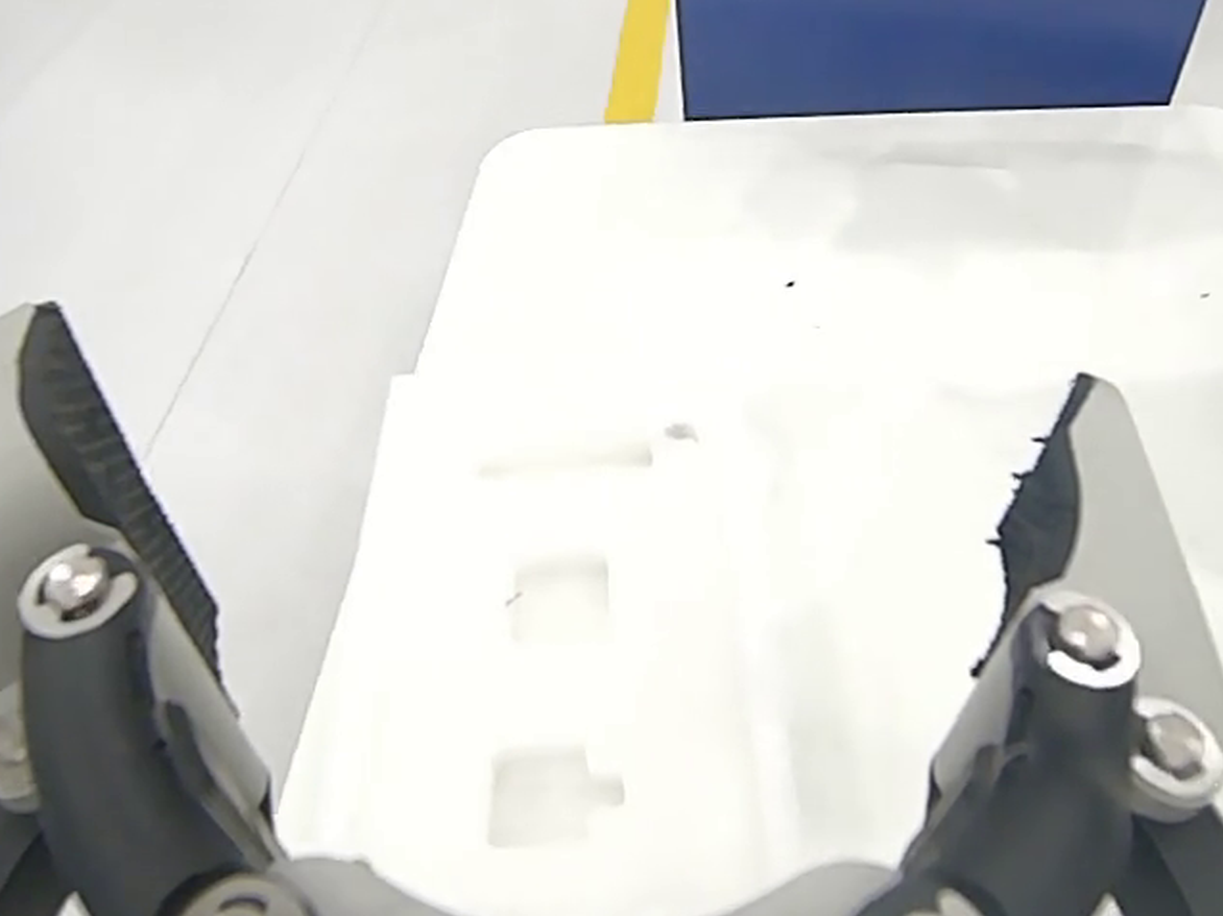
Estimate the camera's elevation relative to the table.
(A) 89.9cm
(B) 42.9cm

B

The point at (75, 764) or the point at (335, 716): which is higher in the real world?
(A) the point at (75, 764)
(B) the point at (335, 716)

A

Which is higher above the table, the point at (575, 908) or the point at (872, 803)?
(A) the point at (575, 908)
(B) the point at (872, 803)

A

